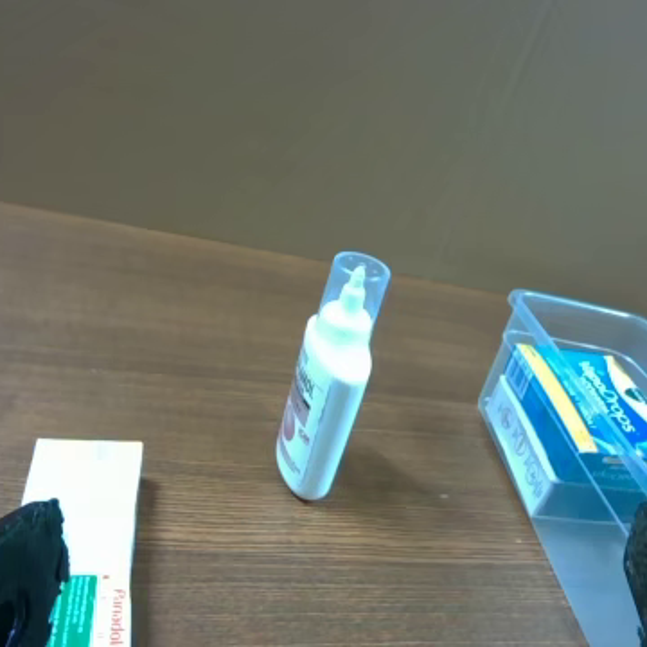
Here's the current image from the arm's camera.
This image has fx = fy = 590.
How far in front of the end effector tip, along its axis, is the small white bottle? I need it in metres. No need to be exact. Reply in plain English. Looks like 0.18m.
Is the arm lined up on the small white bottle, give or take 0.04m? (yes/no) no
